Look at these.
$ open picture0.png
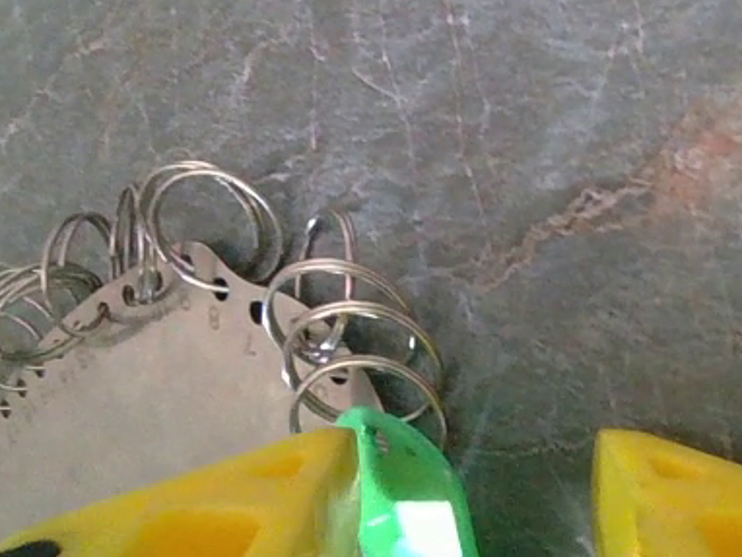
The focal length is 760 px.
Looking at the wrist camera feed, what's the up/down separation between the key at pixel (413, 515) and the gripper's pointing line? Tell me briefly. That's 13 mm down, gripper frame.
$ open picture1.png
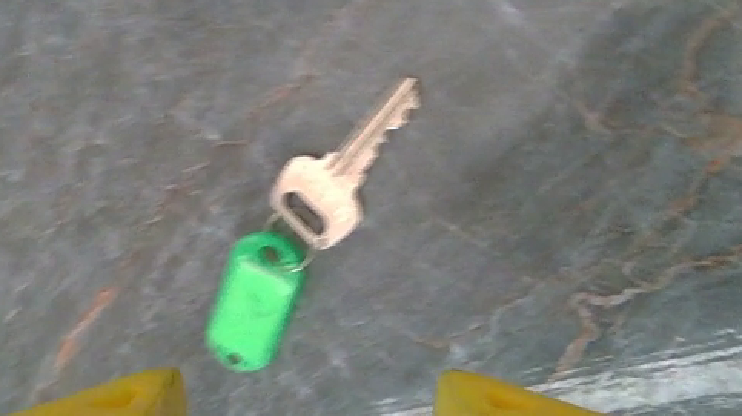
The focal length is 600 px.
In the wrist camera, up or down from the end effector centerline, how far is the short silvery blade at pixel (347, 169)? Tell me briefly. Offset is 3 mm up.
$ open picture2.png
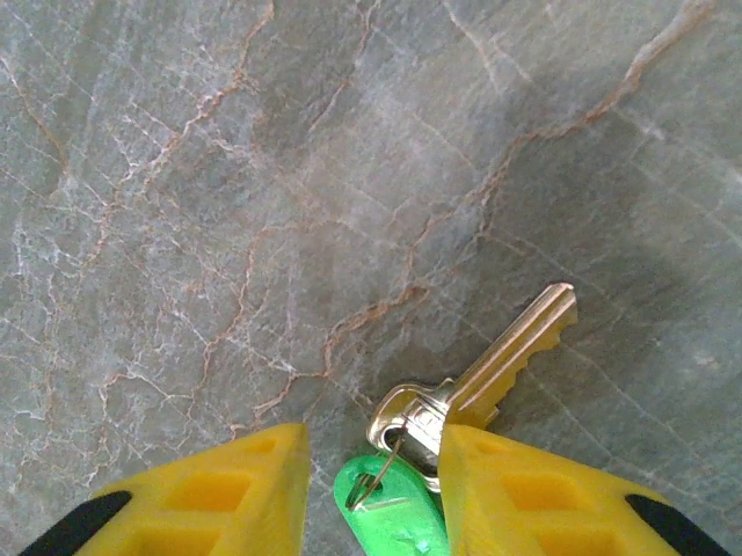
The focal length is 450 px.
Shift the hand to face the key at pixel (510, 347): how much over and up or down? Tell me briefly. 25 mm to the right and 23 mm up.
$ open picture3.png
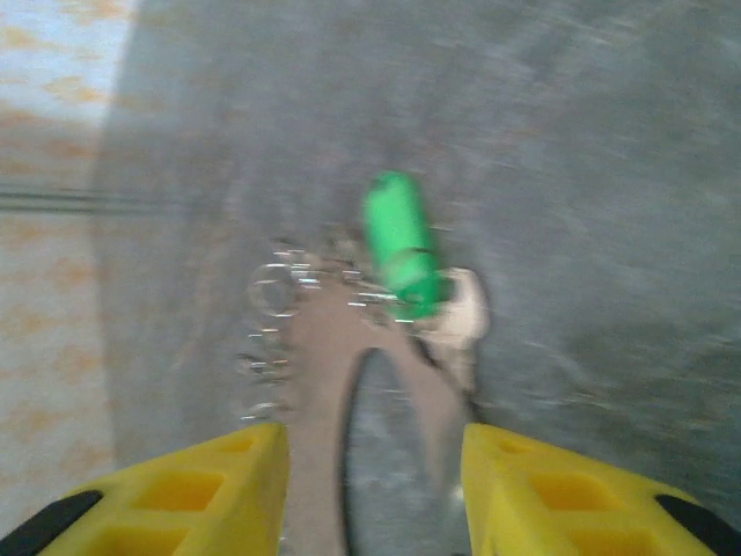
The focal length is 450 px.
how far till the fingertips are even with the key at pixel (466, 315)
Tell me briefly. Close to 38 mm.
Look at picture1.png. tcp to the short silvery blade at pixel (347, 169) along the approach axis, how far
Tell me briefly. 75 mm in the pointing direction.
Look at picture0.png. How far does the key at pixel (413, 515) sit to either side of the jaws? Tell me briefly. It comes to 9 mm to the left.
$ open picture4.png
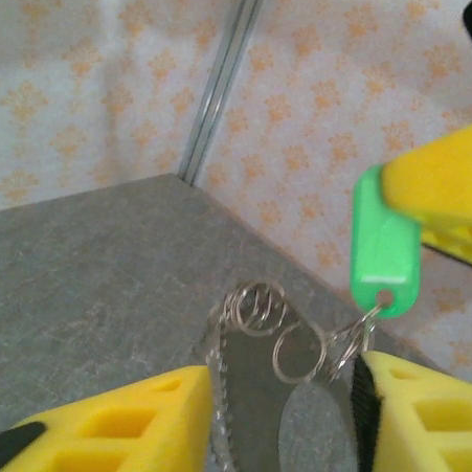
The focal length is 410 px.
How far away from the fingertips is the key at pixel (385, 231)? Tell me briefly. approx 58 mm
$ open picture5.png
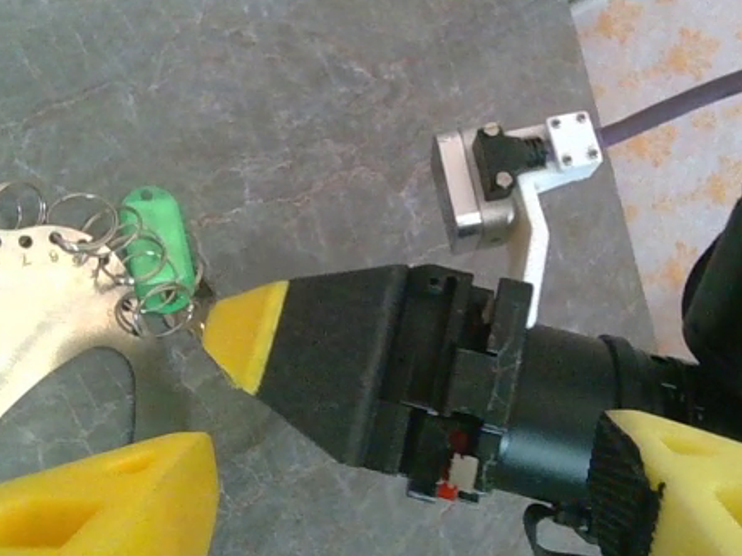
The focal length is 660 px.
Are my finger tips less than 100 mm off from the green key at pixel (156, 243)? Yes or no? no
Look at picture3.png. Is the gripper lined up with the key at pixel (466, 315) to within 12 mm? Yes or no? no
